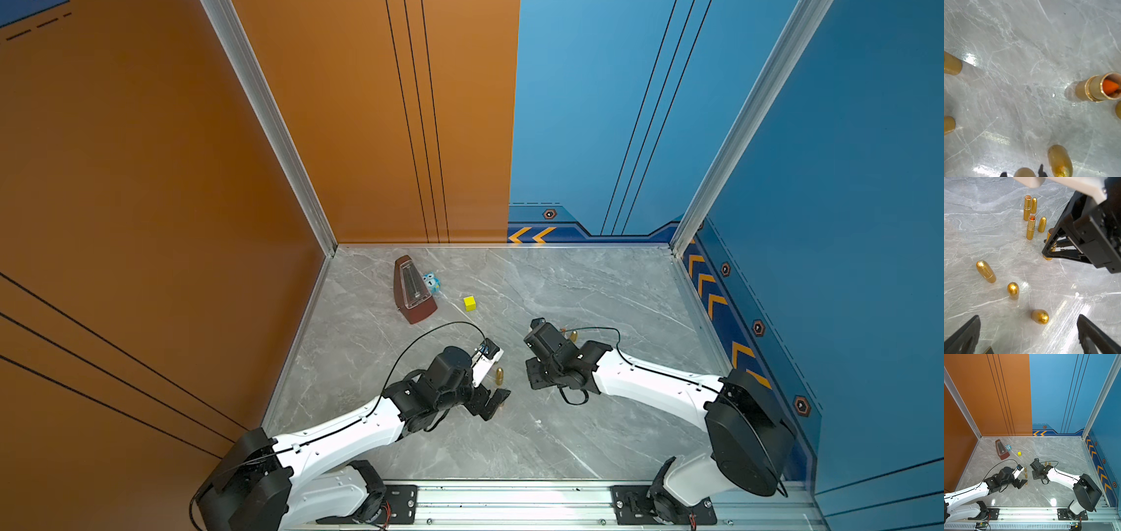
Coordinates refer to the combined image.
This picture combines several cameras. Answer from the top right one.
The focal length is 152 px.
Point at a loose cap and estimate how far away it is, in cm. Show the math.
Position in the image: (1060, 163)
Endpoints: (1050, 167), (1070, 159)
Size in the image = √((1070 - 1050)² + (167 - 159)²) = 22 px
Actual size ≈ 1.7 cm
Distance = focal length · actual size / size in the image = 152 · 1.7 / 22 = 11.7 cm
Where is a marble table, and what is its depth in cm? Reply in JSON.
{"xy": [1023, 32], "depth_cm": 15.8}
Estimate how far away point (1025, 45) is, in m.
0.158
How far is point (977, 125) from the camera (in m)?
0.160
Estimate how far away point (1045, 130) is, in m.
0.153
